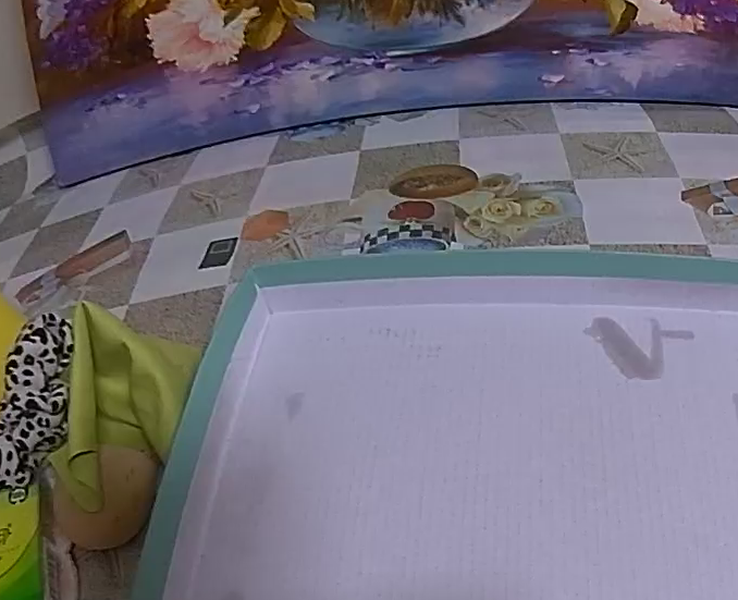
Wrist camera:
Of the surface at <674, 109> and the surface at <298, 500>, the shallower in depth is the surface at <298, 500>.
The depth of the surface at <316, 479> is 265 millimeters.
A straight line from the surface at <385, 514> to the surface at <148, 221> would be 299 millimeters long.
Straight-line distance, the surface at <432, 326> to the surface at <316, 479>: 93 millimeters.
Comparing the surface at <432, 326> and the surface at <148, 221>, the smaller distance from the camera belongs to the surface at <432, 326>.
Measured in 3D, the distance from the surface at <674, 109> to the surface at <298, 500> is 384 millimeters.
